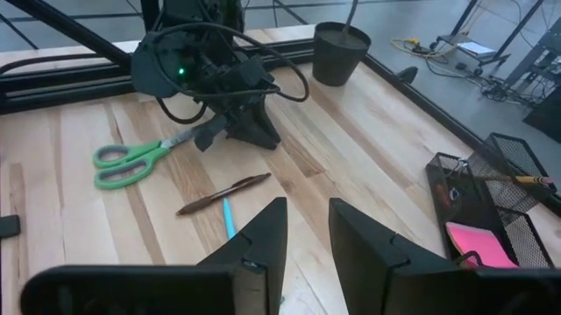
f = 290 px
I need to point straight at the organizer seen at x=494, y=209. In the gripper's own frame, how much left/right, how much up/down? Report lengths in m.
right by 0.300 meters, down by 0.157 meters
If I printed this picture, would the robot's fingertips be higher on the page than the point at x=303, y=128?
no
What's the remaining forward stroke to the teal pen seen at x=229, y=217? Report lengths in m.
approx. 0.220 meters
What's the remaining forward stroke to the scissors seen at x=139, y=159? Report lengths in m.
approx. 0.275 meters
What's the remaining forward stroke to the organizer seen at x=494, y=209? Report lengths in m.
approx. 0.264 meters
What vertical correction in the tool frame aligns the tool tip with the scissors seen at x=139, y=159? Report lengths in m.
down by 0.084 meters
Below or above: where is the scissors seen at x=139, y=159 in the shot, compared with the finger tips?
above
